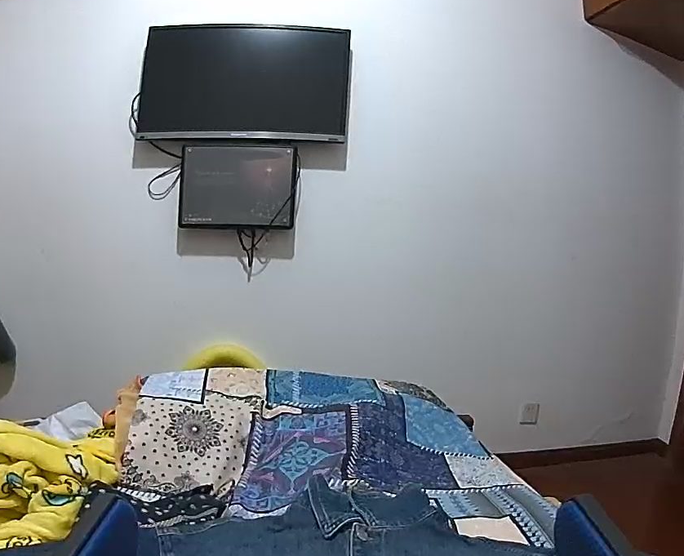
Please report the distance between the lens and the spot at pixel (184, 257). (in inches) 67.7
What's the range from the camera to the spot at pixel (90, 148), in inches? 64.3
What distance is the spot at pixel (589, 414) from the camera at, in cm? 204.6
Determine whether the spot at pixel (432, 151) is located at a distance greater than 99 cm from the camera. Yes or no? Yes
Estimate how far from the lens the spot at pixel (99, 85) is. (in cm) 161.7
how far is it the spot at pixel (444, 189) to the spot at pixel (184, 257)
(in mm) 975
